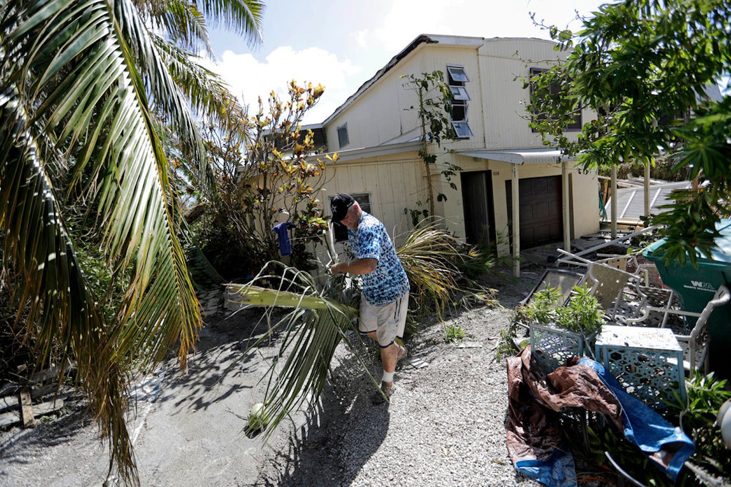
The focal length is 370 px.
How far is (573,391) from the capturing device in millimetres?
2545

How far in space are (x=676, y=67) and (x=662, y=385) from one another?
2097 mm

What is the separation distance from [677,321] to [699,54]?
430 centimetres

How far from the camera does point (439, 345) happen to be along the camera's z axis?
4676mm

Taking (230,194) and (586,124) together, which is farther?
(230,194)

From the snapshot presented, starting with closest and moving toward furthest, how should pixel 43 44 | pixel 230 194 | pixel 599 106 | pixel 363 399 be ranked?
pixel 43 44 → pixel 599 106 → pixel 363 399 → pixel 230 194

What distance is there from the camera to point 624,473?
2.21 metres

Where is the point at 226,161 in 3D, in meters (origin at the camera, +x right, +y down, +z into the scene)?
(-2.44, -1.44, 6.57)

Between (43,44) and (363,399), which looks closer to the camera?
(43,44)

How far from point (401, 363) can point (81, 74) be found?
3840 millimetres

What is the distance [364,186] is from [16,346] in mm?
5842

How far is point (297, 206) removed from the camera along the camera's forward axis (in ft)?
23.4

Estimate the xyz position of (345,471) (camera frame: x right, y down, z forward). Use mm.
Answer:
(-151, 1761, 2887)

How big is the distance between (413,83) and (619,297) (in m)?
6.16

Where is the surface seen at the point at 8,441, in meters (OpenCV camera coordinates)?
(-3.45, 1.91, 3.61)

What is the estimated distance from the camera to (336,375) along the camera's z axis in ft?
13.9

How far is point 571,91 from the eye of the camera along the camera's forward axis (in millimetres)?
2109

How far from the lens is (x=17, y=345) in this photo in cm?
459

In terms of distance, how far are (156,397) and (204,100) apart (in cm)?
448

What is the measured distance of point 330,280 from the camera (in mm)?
3752

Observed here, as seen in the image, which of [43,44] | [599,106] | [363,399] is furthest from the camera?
[363,399]

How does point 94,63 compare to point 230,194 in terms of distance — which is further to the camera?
point 230,194

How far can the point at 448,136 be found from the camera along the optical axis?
801 cm
